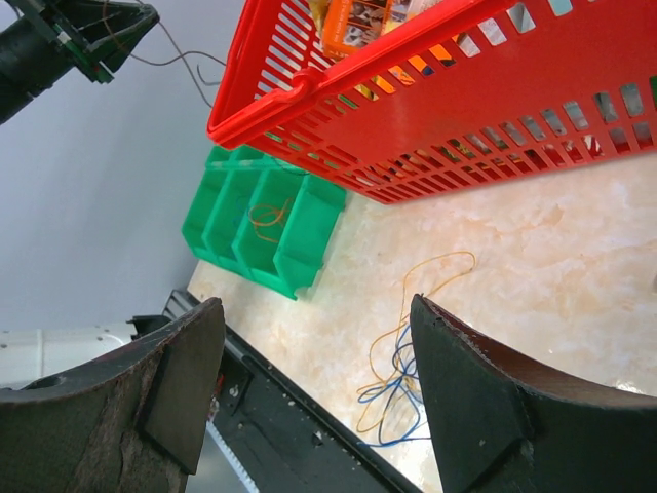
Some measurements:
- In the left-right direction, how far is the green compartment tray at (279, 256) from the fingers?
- left by 5.8cm
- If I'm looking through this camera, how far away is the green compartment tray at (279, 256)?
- 51.6cm
